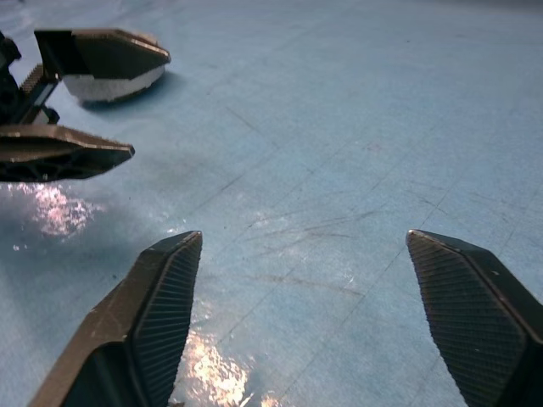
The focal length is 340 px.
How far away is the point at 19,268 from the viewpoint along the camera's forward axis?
0.181 m

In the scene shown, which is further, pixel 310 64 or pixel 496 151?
pixel 310 64

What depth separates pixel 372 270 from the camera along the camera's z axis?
0.544ft

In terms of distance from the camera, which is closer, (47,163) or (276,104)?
(47,163)

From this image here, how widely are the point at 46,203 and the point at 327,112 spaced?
0.702ft

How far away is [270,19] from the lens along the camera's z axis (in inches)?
16.69

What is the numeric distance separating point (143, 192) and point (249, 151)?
0.078 metres

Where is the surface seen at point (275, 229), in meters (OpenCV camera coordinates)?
(0.004, 0.014, 0.188)

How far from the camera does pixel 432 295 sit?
89 mm

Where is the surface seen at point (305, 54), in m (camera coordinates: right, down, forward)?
(0.039, -0.157, 0.343)

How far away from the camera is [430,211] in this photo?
7.56 inches

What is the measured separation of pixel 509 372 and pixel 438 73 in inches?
12.20

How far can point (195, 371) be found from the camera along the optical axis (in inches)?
5.48

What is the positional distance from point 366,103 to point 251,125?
9.9cm

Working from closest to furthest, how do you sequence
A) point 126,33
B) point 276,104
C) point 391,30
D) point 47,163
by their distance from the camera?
1. point 47,163
2. point 126,33
3. point 276,104
4. point 391,30

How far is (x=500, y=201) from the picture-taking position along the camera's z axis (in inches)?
7.66

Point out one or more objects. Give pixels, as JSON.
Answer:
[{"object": "housing", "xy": [115, 85]}]

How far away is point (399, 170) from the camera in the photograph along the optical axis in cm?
21.6
